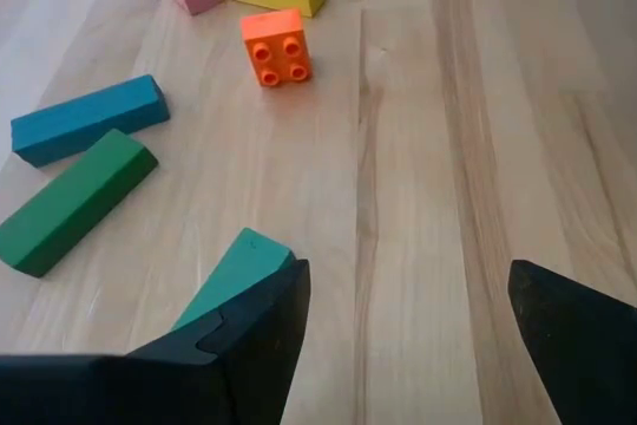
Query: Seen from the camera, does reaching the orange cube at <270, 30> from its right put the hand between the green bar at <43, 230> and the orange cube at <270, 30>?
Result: no
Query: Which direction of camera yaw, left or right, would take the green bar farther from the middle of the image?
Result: right
